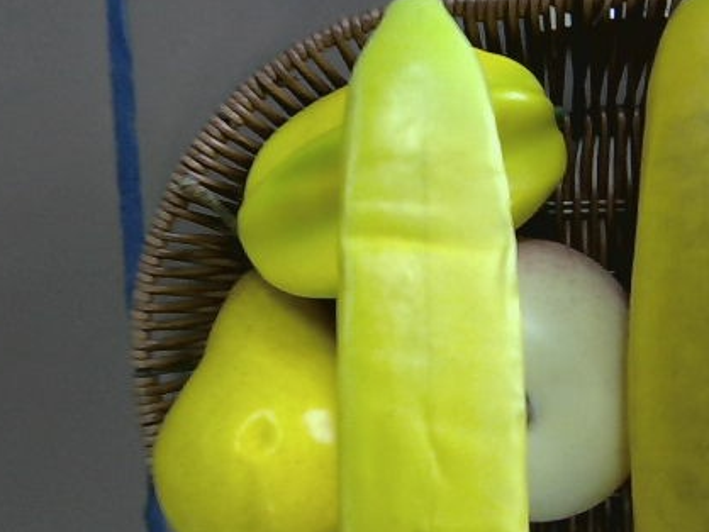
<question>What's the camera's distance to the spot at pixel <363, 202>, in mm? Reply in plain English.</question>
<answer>The estimated depth of the spot at pixel <363, 202> from the camera is 147 mm.</answer>
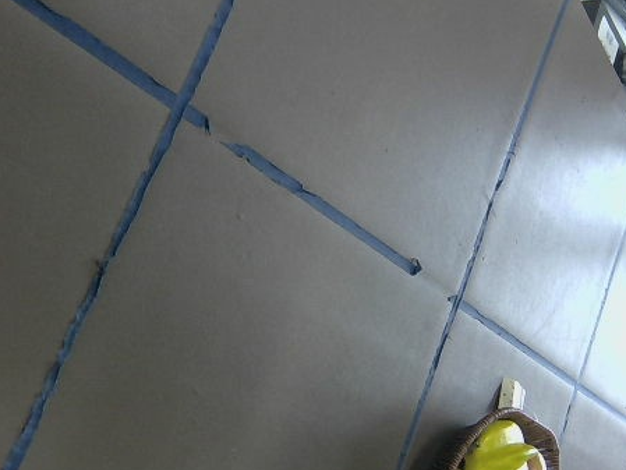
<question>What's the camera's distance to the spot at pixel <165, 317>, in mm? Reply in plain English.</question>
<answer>The estimated depth of the spot at pixel <165, 317> from the camera is 417 mm.</answer>
